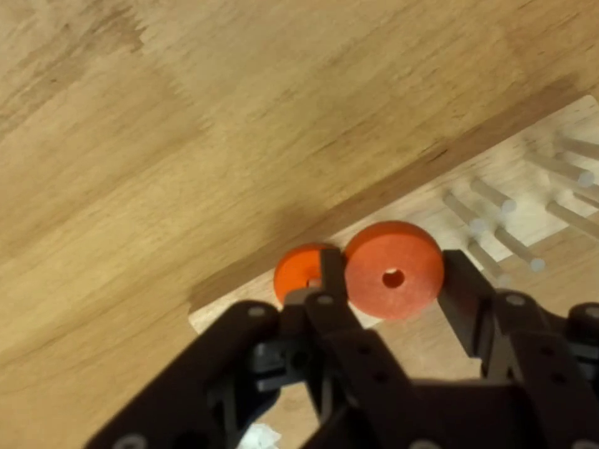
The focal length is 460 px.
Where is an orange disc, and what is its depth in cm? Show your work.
Pixel: (394, 257)
Edge pixels: (393, 220), (396, 318)
Apparent size = √((396 - 393)² + (318 - 220)²) = 98 px
Real size ≈ 3.5 cm
Distance from the camera = focal length × real size / apparent size = 460 × 3.5 / 98 = 16.4 cm
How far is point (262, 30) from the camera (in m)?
0.198
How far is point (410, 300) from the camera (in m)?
0.162
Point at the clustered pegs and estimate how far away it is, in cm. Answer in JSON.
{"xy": [516, 249], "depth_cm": 19.8}
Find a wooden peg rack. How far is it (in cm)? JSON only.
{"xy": [524, 217], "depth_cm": 21.5}
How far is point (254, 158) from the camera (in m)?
0.215
